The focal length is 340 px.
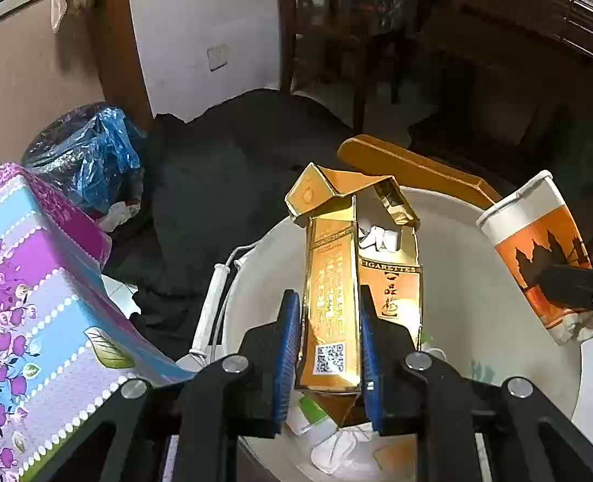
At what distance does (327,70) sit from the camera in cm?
149.3

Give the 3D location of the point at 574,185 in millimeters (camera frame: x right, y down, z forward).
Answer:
(948, -174, 839)

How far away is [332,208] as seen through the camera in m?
0.138

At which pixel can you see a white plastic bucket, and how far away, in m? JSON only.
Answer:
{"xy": [456, 242], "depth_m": 0.265}

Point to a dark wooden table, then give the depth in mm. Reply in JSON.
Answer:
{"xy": [543, 18], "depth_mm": 296}

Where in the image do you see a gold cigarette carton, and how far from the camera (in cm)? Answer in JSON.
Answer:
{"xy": [333, 296], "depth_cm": 11.6}

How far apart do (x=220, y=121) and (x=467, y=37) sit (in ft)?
2.674

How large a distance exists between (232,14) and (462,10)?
85.6 cm

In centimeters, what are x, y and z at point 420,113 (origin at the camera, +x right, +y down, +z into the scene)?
(54.2, -55.9, 131.8)

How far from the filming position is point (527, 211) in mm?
133

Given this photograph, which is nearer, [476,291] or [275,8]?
[476,291]

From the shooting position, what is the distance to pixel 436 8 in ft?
1.666

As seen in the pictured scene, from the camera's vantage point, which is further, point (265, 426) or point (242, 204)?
point (242, 204)

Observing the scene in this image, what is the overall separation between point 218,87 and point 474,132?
3.060ft

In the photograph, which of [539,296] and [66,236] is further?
[66,236]

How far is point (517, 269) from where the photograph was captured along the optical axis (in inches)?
5.55

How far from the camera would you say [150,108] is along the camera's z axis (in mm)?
970

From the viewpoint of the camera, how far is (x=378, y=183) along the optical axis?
144 millimetres

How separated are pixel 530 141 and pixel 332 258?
3.237 feet

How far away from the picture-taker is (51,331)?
0.207 m
